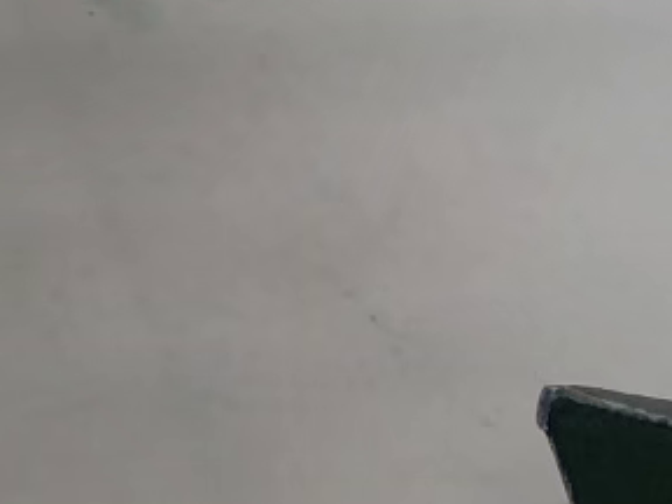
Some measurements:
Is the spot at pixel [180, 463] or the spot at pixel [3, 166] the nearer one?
That would be the spot at pixel [180, 463].
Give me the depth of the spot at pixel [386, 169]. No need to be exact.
Around 9 inches.
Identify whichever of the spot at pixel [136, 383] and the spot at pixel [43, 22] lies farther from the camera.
The more distant is the spot at pixel [43, 22].
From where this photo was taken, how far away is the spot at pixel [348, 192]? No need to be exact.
Close to 9 inches.
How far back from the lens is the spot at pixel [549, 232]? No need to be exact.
I'd estimate 9 inches.
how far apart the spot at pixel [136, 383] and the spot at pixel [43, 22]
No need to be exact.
Best guess: 4 inches.
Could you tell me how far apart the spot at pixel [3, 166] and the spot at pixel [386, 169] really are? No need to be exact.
4 inches
